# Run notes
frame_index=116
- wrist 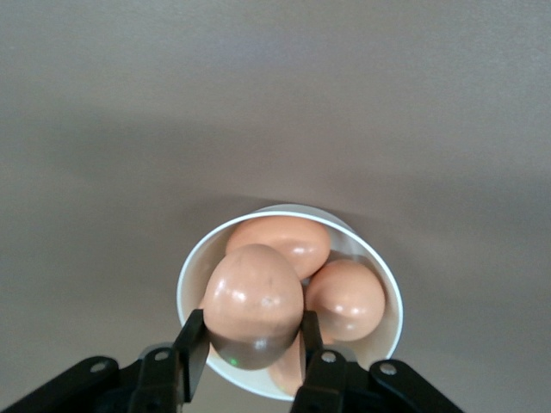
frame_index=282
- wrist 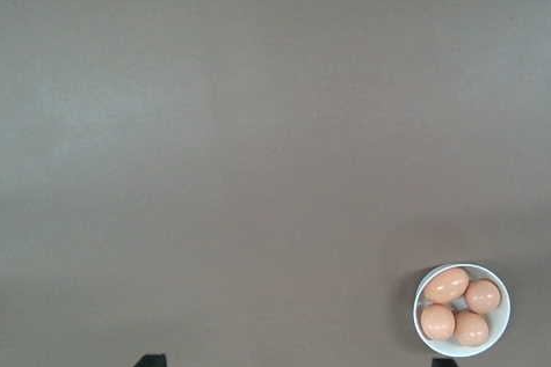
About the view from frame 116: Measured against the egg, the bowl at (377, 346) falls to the right in the image.
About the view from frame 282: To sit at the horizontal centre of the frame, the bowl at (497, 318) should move left.
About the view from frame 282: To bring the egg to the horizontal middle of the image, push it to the left.
